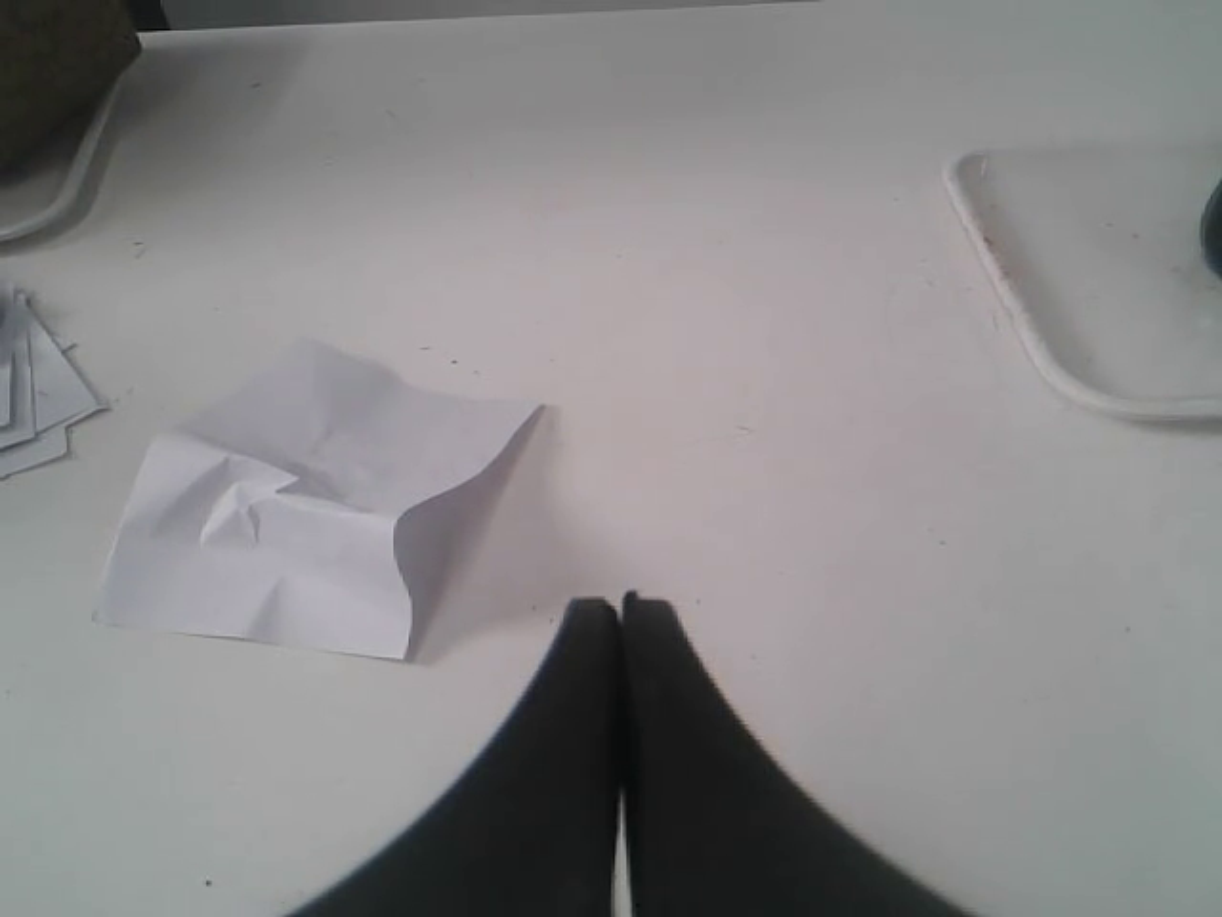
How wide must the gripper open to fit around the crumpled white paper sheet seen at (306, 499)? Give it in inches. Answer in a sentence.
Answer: Side to side, the width of the crumpled white paper sheet seen at (306, 499) is about 4.3 inches.
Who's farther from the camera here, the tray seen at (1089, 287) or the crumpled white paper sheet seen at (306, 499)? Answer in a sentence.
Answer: Between the tray seen at (1089, 287) and the crumpled white paper sheet seen at (306, 499), the greater distance from the camera belongs to the tray.
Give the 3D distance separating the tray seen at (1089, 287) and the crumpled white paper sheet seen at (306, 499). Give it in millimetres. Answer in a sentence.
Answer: The distance of the tray seen at (1089, 287) from the crumpled white paper sheet seen at (306, 499) is about 319 millimetres.
